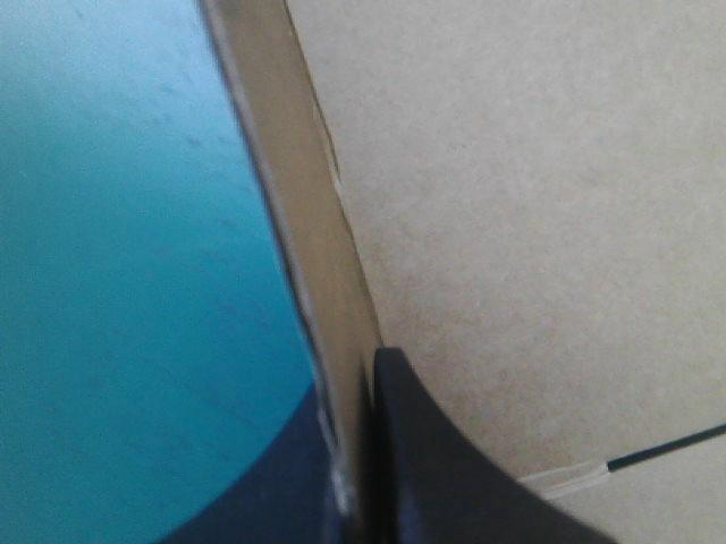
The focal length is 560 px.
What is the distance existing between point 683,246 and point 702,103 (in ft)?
0.164

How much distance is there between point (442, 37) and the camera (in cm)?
21.8

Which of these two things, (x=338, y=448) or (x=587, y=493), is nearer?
(x=338, y=448)

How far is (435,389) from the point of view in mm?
227

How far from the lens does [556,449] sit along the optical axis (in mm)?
216

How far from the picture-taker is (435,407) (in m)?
0.091

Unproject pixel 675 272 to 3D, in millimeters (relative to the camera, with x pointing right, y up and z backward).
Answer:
(114, -10, -203)

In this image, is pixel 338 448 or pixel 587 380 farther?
pixel 587 380

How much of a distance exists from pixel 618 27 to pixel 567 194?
6.1cm

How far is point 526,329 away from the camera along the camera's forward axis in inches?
8.57

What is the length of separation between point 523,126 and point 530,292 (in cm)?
6.4

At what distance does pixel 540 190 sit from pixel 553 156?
0.044 ft

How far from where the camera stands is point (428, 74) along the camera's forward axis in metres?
0.221

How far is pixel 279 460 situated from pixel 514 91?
0.176 m

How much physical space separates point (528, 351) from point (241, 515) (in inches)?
6.79

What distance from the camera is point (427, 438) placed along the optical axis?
0.081 meters

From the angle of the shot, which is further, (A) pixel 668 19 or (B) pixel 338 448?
(A) pixel 668 19

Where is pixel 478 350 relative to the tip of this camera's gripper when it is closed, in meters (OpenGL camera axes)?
(0.046, -0.011, -0.103)

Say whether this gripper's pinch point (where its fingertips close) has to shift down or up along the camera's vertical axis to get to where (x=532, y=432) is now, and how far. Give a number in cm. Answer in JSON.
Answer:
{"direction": "down", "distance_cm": 4.1}

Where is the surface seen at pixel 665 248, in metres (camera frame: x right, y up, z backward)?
(0.110, -0.002, -0.204)

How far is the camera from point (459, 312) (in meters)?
0.225

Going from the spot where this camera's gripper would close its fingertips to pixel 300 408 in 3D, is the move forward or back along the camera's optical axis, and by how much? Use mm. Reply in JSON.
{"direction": "back", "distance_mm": 28}

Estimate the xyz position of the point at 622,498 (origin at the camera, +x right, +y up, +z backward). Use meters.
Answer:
(0.099, -0.095, -0.212)

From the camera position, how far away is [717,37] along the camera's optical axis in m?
0.193

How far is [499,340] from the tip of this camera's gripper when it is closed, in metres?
0.114
